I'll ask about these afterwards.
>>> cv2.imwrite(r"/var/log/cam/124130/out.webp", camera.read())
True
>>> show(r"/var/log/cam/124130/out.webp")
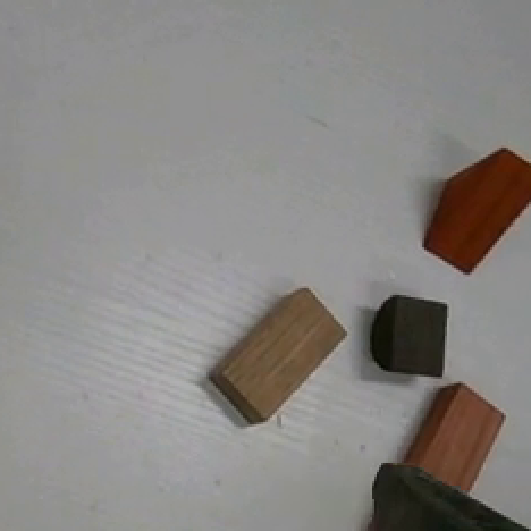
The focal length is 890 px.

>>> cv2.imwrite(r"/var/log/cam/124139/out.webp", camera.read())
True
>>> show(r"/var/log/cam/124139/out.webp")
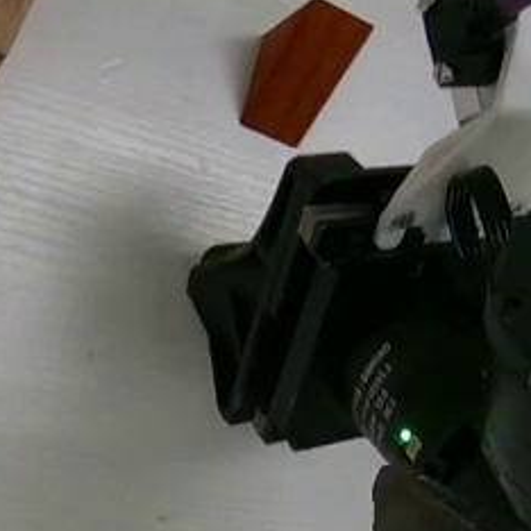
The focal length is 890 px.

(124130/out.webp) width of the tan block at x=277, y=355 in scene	3.2 cm
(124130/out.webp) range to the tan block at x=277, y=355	38.7 cm
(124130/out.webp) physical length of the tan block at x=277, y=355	6.2 cm
